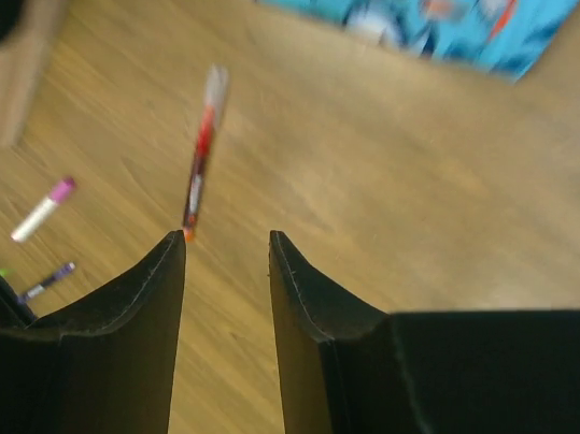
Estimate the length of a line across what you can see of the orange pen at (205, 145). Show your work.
Actual size ≈ 14.3 cm
Endpoints: (189, 241), (220, 66)
Size in the image = sqrt((220 - 189)^2 + (241 - 66)^2) = 178 px
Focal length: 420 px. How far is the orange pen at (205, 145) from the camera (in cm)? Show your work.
Depth = focal length * actual size / size in the image = 420 * 14.3 / 178 = 33.7 cm
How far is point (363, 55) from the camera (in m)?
0.261
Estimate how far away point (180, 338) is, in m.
0.384
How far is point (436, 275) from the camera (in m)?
0.267
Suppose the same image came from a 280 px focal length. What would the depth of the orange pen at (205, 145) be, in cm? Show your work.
Depth = focal length * actual size / size in the image = 280 * 14.3 / 178 = 22.5 cm
